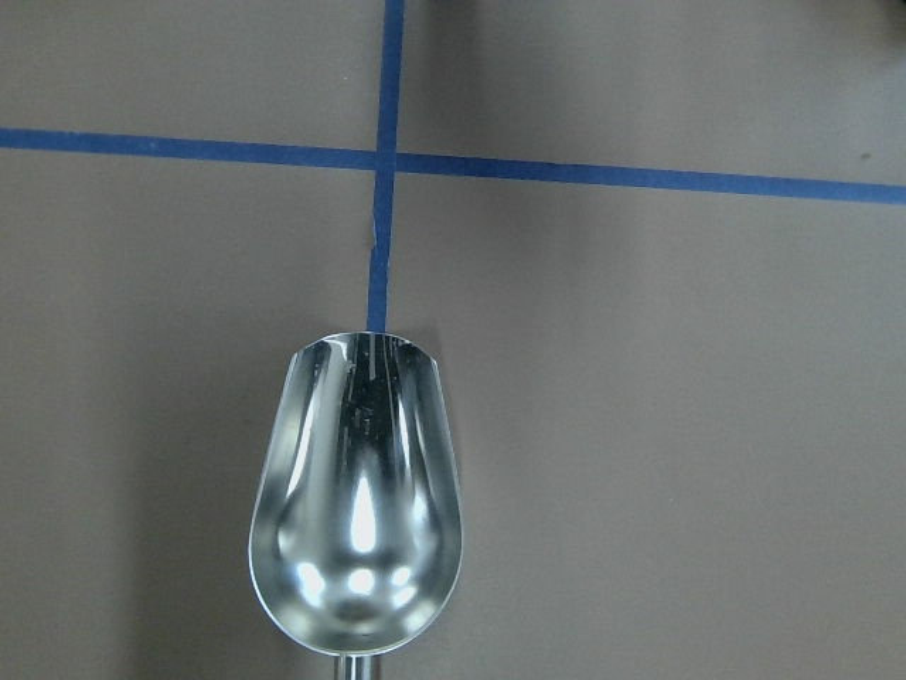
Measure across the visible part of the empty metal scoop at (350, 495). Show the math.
True size ≈ 9.4 cm
Endpoints: (258, 495), (457, 495)
Apparent size = 457 − 258 = 199 px
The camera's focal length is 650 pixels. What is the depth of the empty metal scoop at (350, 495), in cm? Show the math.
Depth = focal length × true size / apparent size = 650 × 9.4 / 199 = 30.7 cm
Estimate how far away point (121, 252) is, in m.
0.330
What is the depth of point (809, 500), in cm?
34.8
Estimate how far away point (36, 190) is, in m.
0.328
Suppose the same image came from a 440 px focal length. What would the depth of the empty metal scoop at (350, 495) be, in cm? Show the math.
Depth = focal length × true size / apparent size = 440 × 9.4 / 199 = 20.8 cm
